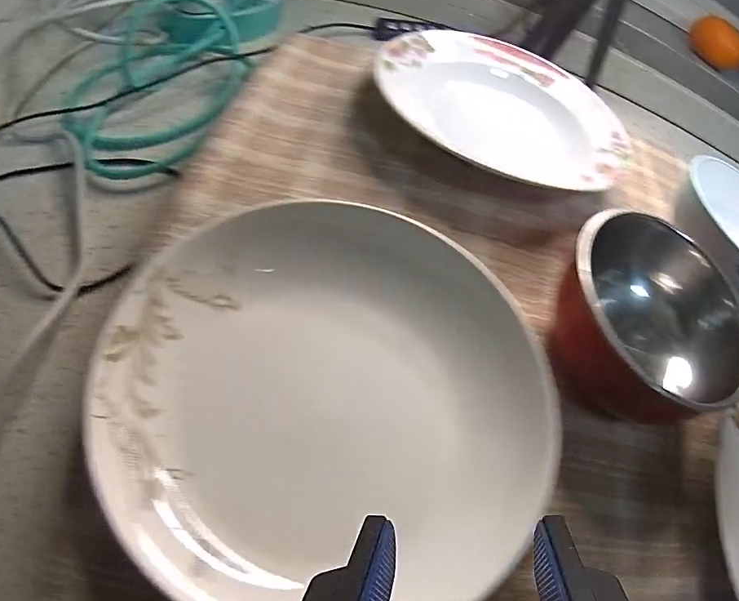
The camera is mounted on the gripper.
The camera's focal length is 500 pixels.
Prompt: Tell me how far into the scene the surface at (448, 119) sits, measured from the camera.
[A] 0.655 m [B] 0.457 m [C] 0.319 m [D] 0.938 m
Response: [C] 0.319 m

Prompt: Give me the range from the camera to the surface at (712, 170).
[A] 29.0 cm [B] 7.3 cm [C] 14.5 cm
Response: [A] 29.0 cm

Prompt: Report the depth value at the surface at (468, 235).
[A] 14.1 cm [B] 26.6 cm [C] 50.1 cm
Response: [B] 26.6 cm

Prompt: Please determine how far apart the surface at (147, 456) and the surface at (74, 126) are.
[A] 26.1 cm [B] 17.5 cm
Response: [A] 26.1 cm

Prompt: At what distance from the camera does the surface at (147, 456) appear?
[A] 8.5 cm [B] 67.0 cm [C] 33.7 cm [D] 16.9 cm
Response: [D] 16.9 cm

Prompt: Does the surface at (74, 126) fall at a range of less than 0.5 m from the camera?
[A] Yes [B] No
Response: [A] Yes

